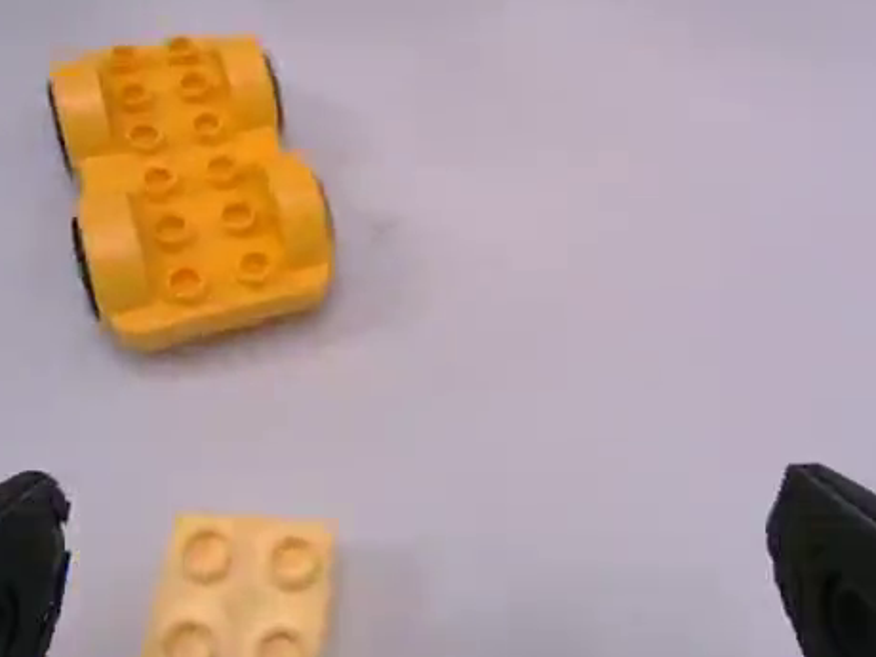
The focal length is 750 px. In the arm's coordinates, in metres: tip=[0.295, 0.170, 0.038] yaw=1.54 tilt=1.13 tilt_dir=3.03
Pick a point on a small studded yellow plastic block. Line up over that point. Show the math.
Small studded yellow plastic block: pixel (240, 612)
Spot straight below the gripper: (359, 636)
Error right in the picture ≈ -0.023 m
Error up in the picture ≈ -0.002 m
Picture right, in the arm's axes = (cos(yaw), sin(yaw)) = (cos(1.54), sin(1.54)) = (0.031, 1.000)
Picture up, in the arm's axes = (-sin(yaw), cos(yaw)) = (-1.000, 0.031)
Move = error right · picture right + error up · picture up = -0.023 · (0.031, 1.000) + (-0.002) · (-1.000, 0.031) = (0.001, -0.023) m
New position = tip + move = (0.295, 0.170) + (0.001, -0.023) = (0.296, 0.147) m
Length of the move = √(0.001² + (-0.023)²) = 0.023 m
Already lined up (within 0.02 m)? 0.023 ≥ 0.02, so no
